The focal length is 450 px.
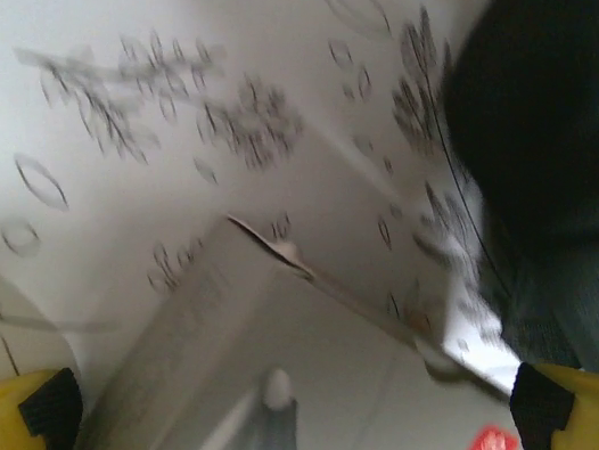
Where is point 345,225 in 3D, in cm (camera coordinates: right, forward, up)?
(1.1, 11.1, 0.0)

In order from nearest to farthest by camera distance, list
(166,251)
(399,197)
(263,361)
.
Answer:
(263,361) < (166,251) < (399,197)

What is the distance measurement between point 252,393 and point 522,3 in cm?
10.4

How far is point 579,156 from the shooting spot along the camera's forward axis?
0.10m

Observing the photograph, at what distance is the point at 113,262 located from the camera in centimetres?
9.1

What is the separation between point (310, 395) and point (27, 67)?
0.08 metres

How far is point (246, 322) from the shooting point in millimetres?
72

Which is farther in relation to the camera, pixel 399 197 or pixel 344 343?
pixel 399 197

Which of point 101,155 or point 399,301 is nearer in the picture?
point 101,155

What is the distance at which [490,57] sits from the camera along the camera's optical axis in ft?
0.35

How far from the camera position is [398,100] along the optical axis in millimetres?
108

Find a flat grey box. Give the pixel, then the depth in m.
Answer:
[180, 361], 0.076 m

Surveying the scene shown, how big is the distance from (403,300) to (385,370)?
1.70 inches

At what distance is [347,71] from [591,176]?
0.188 ft

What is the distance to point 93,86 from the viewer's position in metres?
0.08

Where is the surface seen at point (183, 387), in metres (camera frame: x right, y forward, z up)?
(-0.019, 0.072, -0.027)

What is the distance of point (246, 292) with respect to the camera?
0.246 ft

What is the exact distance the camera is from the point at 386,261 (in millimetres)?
119
